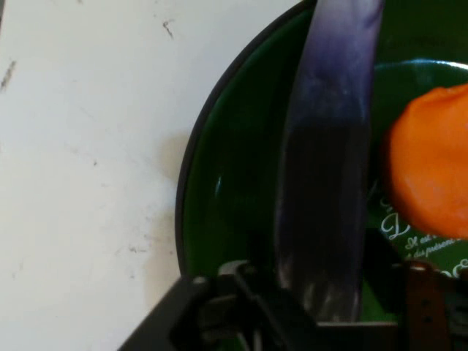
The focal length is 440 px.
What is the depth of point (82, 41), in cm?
24.3
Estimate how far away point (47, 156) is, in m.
0.248
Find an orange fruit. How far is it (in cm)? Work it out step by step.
Position in the image: (431, 164)
Edge pixels: (426, 93), (426, 232)
Apparent size = 232 - 93 = 139 px
Real size ≈ 5.5 cm
Distance = focal length · real size / apparent size = 440 · 5.5 / 139 = 17.4 cm
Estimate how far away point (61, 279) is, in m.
0.249
